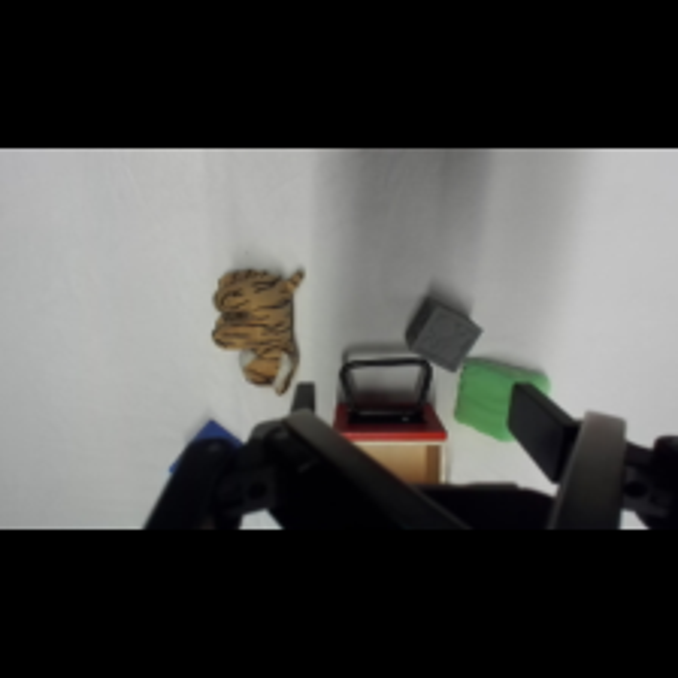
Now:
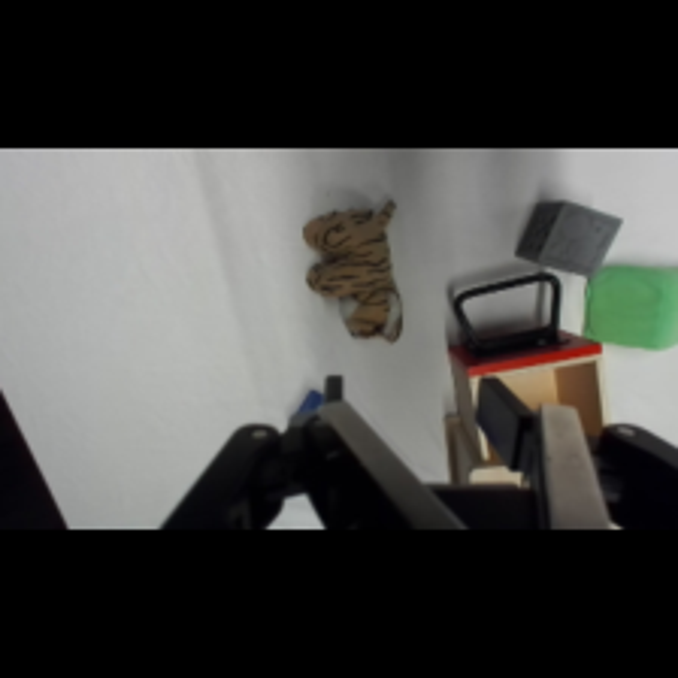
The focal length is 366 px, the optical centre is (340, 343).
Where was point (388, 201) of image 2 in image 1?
[298, 270]
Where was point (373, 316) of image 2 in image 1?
[265, 370]
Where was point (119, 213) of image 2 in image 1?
[50, 230]
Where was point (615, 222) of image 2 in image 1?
[477, 330]
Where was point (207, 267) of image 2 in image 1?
[127, 294]
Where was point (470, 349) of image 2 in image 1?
[347, 413]
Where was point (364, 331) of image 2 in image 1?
[256, 380]
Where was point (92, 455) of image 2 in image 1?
out of view
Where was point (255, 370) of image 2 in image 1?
[159, 394]
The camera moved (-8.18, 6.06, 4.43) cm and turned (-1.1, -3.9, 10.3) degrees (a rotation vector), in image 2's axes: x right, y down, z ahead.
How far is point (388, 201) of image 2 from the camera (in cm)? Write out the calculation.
Match in image 1: (298, 270)
Lens distortion: small
Without the rotation = (298, 270) rotated by (1.1, 3.9, -10.3) degrees = (310, 270)
Parallax in x = 310 - 388 = -78 px
Pixels from centre = 310 - 340 = -30 px
Depth = (focal length * move right - pixels from centre * move ahead) / parallax = (366 * (-8.18) - (-30) * 4.43) / (-78) = (-2993.88 - (-132.9)) / (-78) = -2860.98 / (-78) = 36.7 cm
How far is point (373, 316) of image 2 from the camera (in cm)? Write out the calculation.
Match in image 1: (265, 370)
Lens distortion: small
Without the rotation = (265, 370) rotated by (1.1, 3.9, -10.3) degrees = (296, 373)
Parallax in x = 296 - 373 = -77 px
Pixels from centre = 296 - 340 = -44 px
Depth = (focal length * move right - pixels from centre * move ahead) / parallax = (366 * (-8.18) - (-44) * 4.43) / (-77) = (-2993.88 - (-194.92)) / (-77) = -2798.96 / (-77) = 36.4 cm
